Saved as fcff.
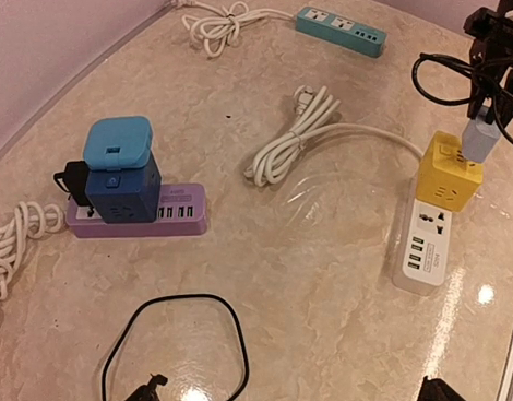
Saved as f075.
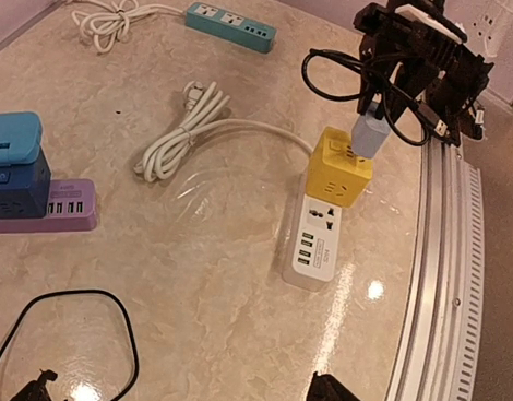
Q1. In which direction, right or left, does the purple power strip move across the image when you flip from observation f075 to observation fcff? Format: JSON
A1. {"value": "right"}

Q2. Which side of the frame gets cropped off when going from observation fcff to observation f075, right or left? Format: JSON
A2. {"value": "left"}

